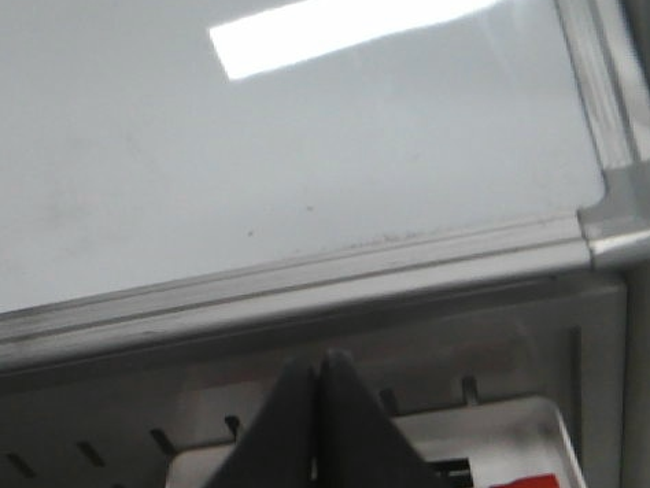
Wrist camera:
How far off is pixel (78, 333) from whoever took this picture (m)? The depth is 0.231m.
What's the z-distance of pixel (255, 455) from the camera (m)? Its depth is about 0.082m.
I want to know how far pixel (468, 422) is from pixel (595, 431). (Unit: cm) Around 6.3cm.
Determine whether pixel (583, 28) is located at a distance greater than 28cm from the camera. No
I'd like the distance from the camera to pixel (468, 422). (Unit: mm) The depth is 342mm.
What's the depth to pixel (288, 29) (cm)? It's 24.2cm away.
